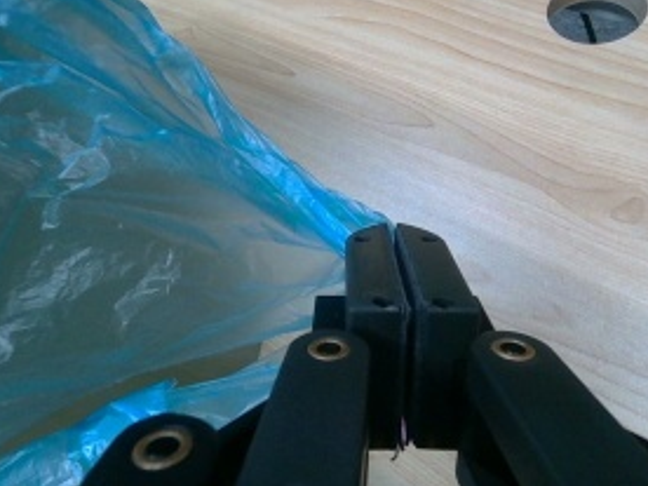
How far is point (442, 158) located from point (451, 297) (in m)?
0.195

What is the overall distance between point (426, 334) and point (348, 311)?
0.012 meters

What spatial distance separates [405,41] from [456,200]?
0.114 m

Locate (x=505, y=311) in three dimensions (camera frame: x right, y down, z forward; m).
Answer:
(0.081, 0.030, 0.223)

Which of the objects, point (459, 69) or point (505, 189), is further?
point (459, 69)

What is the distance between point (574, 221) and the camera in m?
0.230

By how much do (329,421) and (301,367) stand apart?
0.039 ft

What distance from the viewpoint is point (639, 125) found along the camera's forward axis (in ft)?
0.787

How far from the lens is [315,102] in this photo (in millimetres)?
305

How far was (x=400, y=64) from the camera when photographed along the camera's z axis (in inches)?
11.72

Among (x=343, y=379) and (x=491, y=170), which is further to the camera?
(x=491, y=170)

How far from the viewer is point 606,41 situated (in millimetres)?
270

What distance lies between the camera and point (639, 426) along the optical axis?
19.1 centimetres

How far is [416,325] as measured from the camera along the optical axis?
0.079 meters

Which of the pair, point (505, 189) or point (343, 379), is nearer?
point (343, 379)

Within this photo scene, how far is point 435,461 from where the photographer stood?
0.681ft

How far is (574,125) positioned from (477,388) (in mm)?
223

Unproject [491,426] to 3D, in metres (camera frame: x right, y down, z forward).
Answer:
(0.021, 0.023, 0.064)

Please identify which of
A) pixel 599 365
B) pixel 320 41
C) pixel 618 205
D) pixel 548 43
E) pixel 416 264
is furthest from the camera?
pixel 320 41

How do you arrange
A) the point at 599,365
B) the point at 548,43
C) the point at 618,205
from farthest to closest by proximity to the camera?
1. the point at 548,43
2. the point at 618,205
3. the point at 599,365

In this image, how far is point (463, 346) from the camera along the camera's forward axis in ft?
0.255

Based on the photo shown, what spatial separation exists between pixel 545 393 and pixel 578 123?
0.744 feet

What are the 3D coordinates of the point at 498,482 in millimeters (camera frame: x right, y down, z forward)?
(23, 32, 67)
